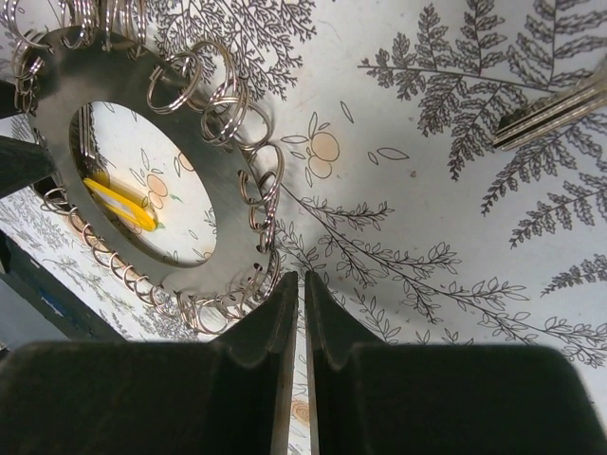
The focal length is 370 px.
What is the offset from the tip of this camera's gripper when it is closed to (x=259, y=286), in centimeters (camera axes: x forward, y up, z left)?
(2.3, -0.6, 1.9)

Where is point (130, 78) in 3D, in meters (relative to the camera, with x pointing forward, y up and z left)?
(0.139, 0.058, 0.065)

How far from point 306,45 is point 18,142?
0.125m

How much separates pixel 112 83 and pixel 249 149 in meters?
0.064

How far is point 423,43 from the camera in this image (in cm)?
9.0

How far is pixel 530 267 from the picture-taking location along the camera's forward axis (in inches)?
4.17

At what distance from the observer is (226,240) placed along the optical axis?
163 millimetres

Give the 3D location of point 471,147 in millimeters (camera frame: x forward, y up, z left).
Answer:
(97, 22, -44)

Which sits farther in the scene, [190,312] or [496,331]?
[190,312]

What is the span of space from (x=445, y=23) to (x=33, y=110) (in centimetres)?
18.9

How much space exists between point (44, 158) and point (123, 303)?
14.8 cm

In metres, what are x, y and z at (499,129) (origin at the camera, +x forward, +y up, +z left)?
(0.090, 0.025, -0.048)

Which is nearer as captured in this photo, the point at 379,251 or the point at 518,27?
the point at 518,27

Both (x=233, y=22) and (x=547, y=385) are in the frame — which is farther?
(x=233, y=22)

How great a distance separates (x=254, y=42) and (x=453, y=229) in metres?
0.082

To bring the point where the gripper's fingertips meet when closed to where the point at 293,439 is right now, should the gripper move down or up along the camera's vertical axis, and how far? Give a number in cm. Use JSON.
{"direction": "down", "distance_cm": 12.1}

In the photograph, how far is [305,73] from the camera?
10.9cm

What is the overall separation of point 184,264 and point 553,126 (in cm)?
17.2

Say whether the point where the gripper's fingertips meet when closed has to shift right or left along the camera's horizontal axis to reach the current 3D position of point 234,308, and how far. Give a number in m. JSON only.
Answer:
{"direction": "left", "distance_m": 0.035}

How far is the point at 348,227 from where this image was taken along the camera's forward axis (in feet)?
0.431

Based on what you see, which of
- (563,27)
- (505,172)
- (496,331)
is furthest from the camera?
(496,331)

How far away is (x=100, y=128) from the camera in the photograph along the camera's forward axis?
0.174 metres

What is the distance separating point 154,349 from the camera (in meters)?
0.034

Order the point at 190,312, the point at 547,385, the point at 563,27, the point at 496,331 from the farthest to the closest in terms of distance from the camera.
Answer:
1. the point at 190,312
2. the point at 496,331
3. the point at 563,27
4. the point at 547,385

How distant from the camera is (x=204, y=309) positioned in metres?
0.212

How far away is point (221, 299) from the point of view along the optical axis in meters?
0.194

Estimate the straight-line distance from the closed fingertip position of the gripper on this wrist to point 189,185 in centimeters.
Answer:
6.4
